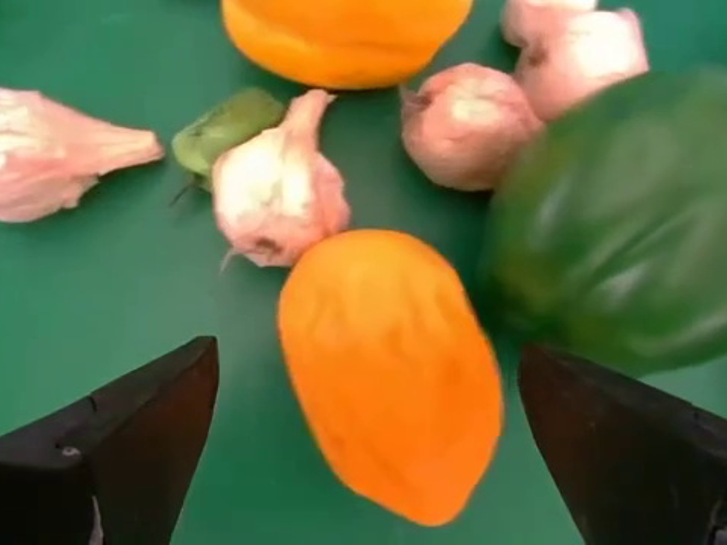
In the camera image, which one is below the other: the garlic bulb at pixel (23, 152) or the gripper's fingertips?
the gripper's fingertips
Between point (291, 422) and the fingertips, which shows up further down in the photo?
point (291, 422)
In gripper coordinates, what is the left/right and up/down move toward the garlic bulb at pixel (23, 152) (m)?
0.098 meters left, 0.040 meters up
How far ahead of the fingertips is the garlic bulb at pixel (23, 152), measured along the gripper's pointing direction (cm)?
5.7 centimeters
